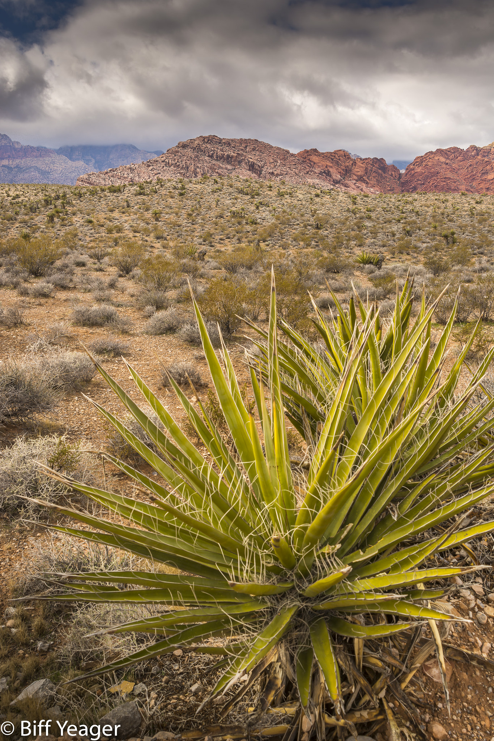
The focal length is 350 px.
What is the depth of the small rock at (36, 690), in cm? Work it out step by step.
Edges: (11, 701), (53, 694)
True size ≈ 22.3 cm
Size in the image = √((53 - 11)² + (701 - 694)²) = 43 px
Distance = focal length × true size / size in the image = 350 × 22.3 / 43 = 181.5 cm
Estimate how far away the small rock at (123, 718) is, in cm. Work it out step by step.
Edges: (102, 732), (140, 713)
True size ≈ 21.2 cm
Size in the image = √((140 - 102)² + (732 - 713)²) = 42 px
Distance = focal length × true size / size in the image = 350 × 21.2 / 42 = 176.7 cm
